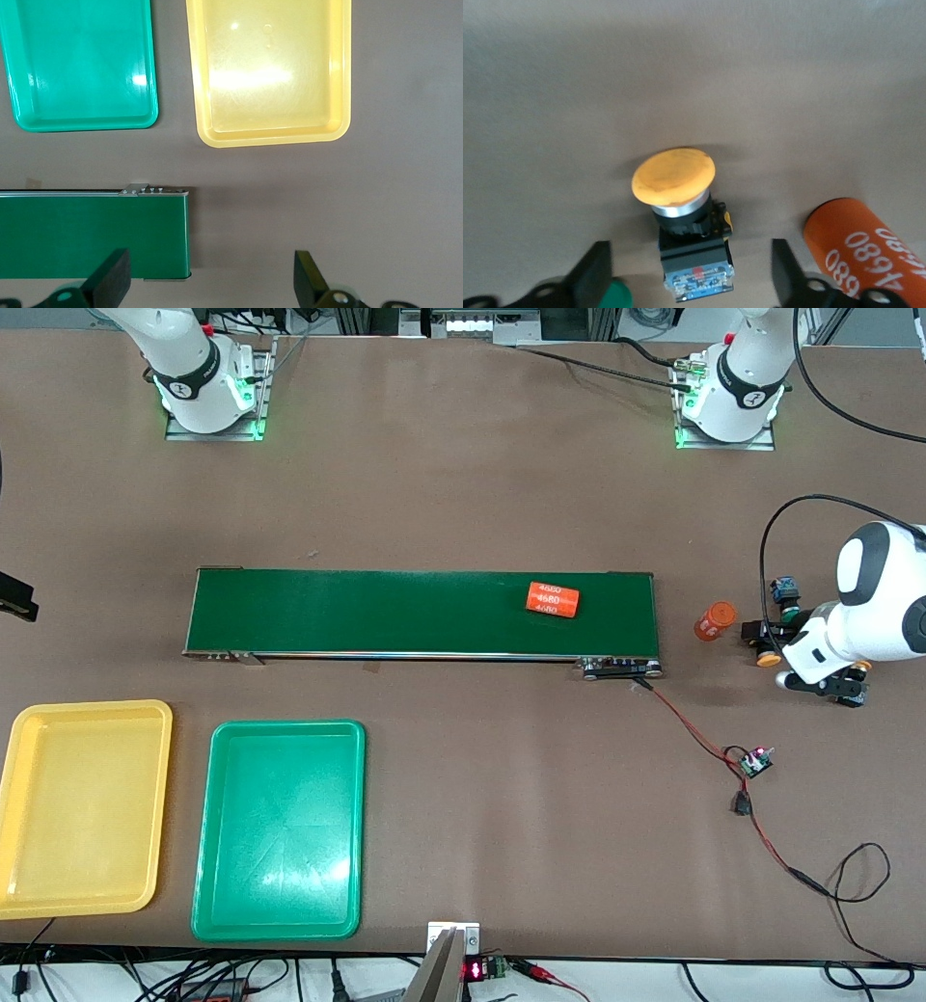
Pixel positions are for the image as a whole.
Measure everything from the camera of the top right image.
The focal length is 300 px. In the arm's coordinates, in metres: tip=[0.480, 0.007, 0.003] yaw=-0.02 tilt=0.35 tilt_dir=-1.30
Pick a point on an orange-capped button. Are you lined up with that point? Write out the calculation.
Orange-capped button: pixel (674, 176)
Where the gripper would land: (692, 249)
Gap right in the picture ≈ -0.006 m
Gap up in the picture ≈ 0.052 m
Picture right, in the arm's axes = (cos(yaw), sin(yaw)) = (cos(-0.02), sin(-0.02)) = (1.000, -0.020)
Picture up, in the arm's axes = (-sin(yaw), cos(yaw)) = (0.020, 1.000)
Move = gap right · picture right + gap up · picture up = -0.006 · (1.000, -0.020) + 0.052 · (0.020, 1.000) = (-0.005, 0.052) m
Goal = tip + move = (0.480, 0.007) + (-0.005, 0.052) = (0.475, 0.059) m
Distance to move = √((-0.005)² + 0.052²) = 0.052 m
Lined up (within 0.02 m)? 0.052 ≥ 0.02, so no
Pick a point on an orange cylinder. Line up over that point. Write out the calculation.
Orange cylinder: pixel (882, 255)
Where the gripper would land: (692, 249)
Gap right in the picture ≈ 0.089 m
Gap up in the picture ≈ 0.012 m, ignoring height (the point only appears below the landing spot because of the viewpoint)
Picture right, in the arm's axes = (cos(yaw), sin(yaw)) = (cos(-0.02), sin(-0.02)) = (1.000, -0.020)
Picture up, in the arm's axes = (-sin(yaw), cos(yaw)) = (0.020, 1.000)
Move = gap right · picture right + gap up · picture up = 0.089 · (1.000, -0.020) + 0.012 · (0.020, 1.000) = (0.089, 0.010) m
Goal = tip + move = (0.480, 0.007) + (0.089, 0.010) = (0.569, 0.017) m
Distance to move = √(0.089² + 0.010²) = 0.090 m
Lined up already (within 0.02 m)? 0.090 ≥ 0.02, so no
